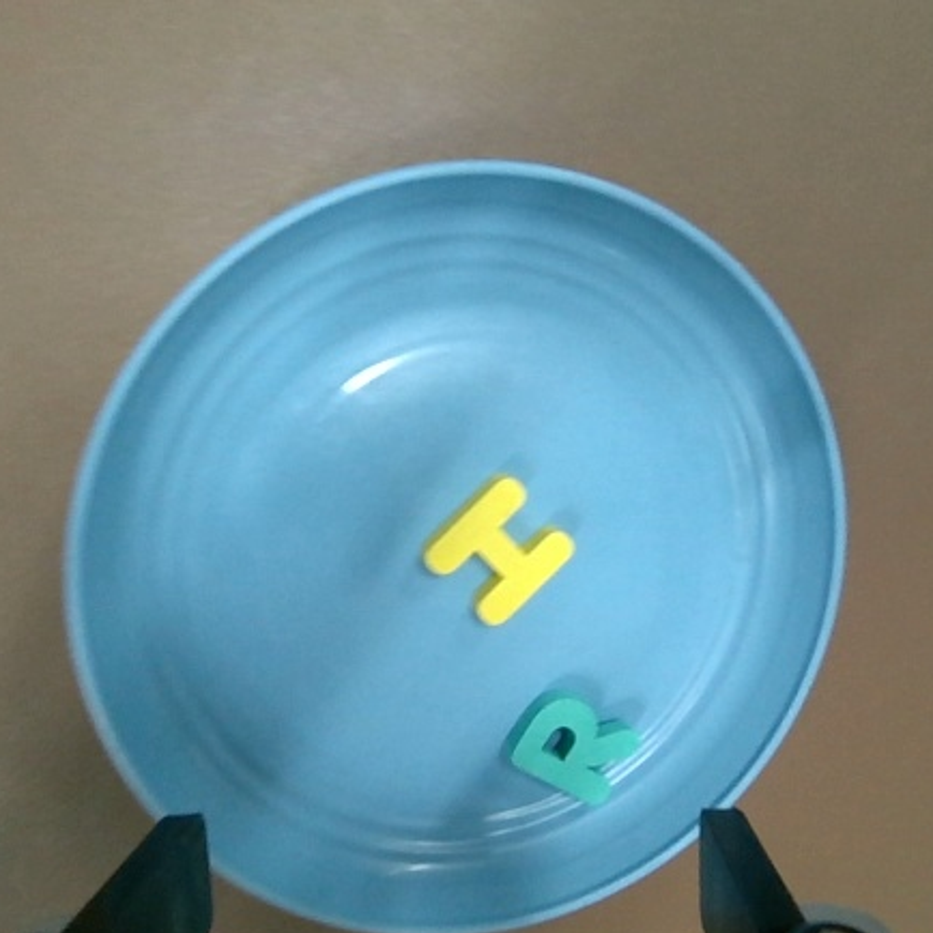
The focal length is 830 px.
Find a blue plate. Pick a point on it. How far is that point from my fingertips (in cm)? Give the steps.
Where the fingertips would meet: at (456, 822), depth ≈ 16.4 cm
Blue plate: at (250, 366), depth ≈ 19.6 cm
Forward = object depth - fingertip depth = 19.6 - 16.4 = 3.2 cm
Right of the fingertips ≈ -5.1 cm
Down from the fingertips ≈ -9.6 cm
Distance = √(forward² + right² + down²) = √(3.2² + (-5.1)² + (-9.6)²) = 11.3 cm
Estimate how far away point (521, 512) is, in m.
0.225
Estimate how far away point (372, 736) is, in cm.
22.6
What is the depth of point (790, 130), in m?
0.231
